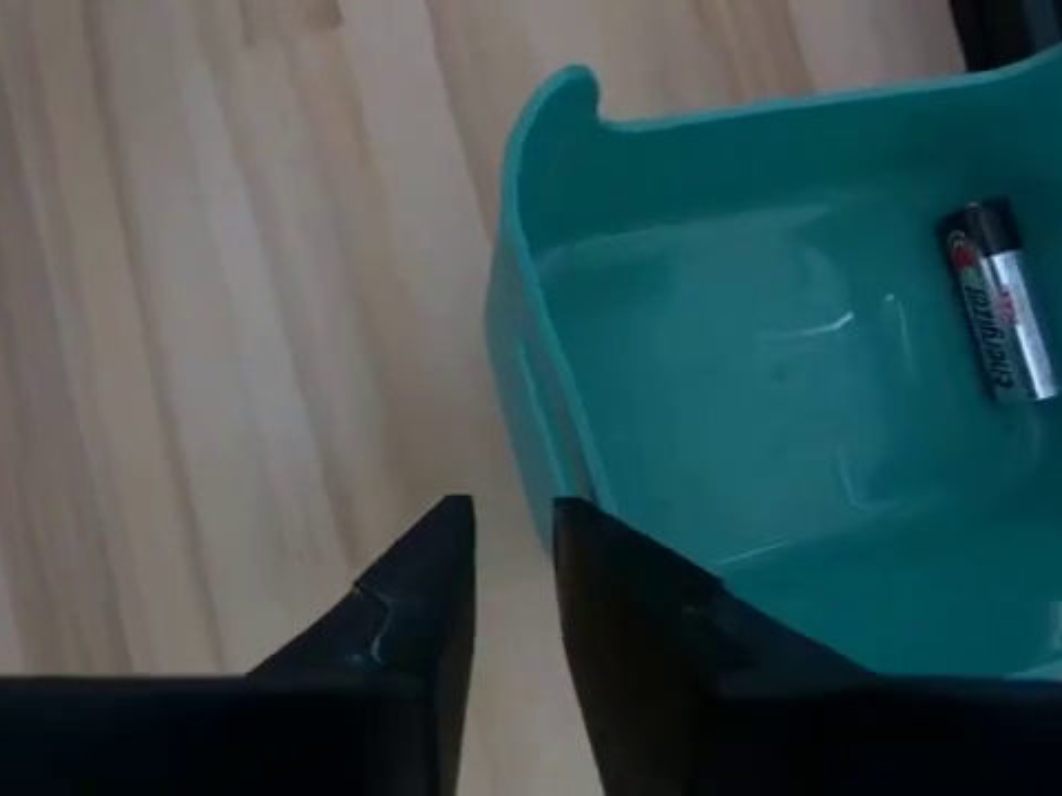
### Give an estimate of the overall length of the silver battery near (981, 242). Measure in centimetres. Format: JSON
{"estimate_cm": 4.7}

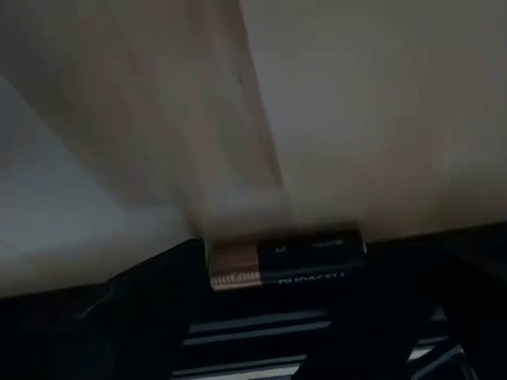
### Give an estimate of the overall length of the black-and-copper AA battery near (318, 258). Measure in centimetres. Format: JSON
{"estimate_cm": 4.7}

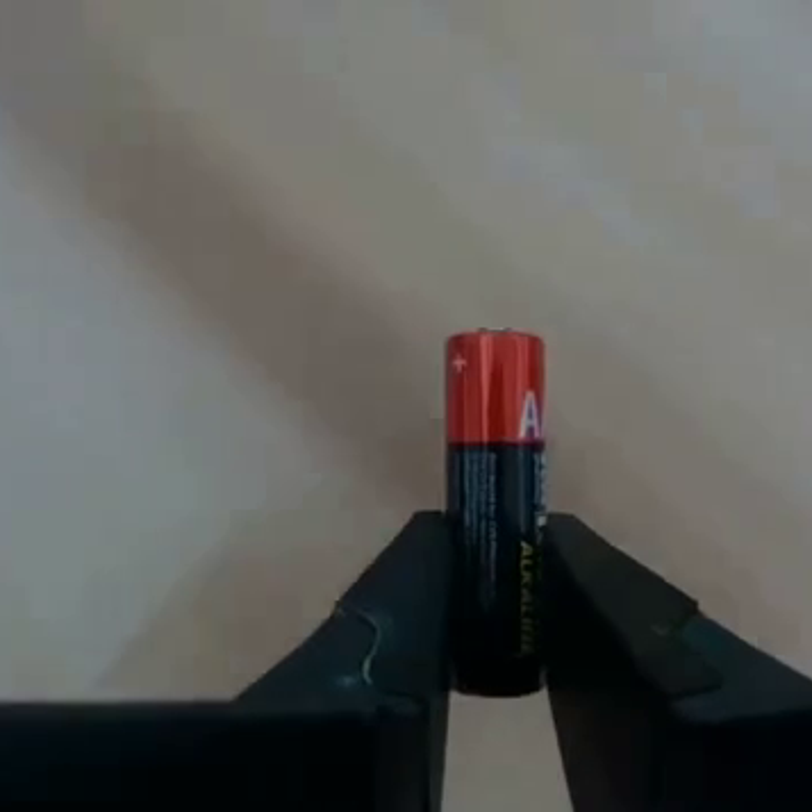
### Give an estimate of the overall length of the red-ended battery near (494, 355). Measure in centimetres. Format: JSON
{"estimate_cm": 4.8}

